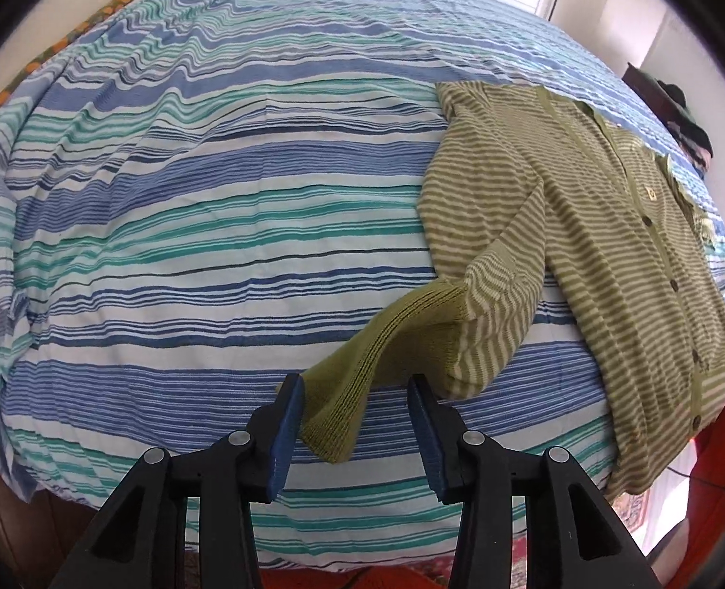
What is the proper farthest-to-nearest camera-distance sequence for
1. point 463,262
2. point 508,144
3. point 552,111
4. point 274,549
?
point 552,111 > point 508,144 > point 463,262 > point 274,549

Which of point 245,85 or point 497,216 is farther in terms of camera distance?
point 245,85

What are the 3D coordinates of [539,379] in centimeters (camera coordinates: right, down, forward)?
(11.4, 5.3, 16.0)

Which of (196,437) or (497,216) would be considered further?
(497,216)

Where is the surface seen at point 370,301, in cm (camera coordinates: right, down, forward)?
(0.5, 0.4, 17.9)

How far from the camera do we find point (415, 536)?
12.5 centimetres

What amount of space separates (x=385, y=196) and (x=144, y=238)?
0.664ft

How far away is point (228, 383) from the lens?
153 mm

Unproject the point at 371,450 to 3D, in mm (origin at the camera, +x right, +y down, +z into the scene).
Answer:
(5, 83, 142)

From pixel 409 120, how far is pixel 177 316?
0.902 ft

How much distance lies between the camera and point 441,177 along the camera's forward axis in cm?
21.9

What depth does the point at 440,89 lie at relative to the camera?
29.5 centimetres

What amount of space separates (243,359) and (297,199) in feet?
0.403

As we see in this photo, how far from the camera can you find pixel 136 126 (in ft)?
0.778

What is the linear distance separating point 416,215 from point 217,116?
0.249 metres

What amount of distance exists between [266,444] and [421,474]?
0.341 ft

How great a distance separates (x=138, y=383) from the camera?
0.479ft

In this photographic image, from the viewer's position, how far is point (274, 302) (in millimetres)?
177

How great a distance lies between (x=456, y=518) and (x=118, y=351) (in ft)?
0.809

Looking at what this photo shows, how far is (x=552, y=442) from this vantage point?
0.145 metres

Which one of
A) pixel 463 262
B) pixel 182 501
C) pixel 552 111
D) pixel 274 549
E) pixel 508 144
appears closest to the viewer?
pixel 182 501

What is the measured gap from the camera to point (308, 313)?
175 millimetres

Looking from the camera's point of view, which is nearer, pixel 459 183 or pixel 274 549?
pixel 274 549
